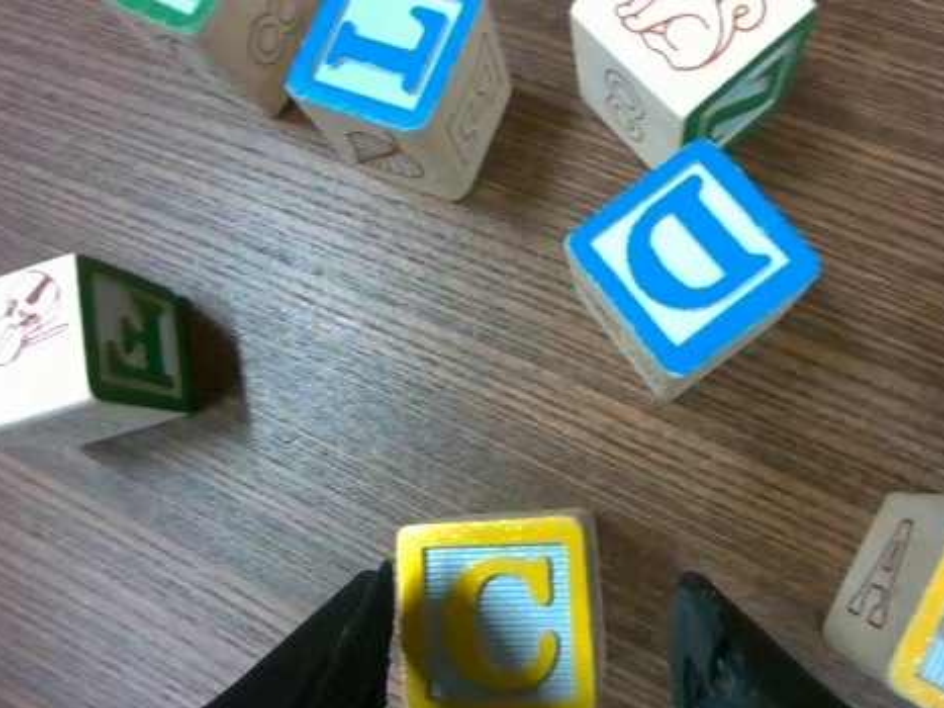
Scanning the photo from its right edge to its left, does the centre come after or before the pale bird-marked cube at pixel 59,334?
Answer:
Before
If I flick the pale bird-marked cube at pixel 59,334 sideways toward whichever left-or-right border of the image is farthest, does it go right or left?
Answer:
Right
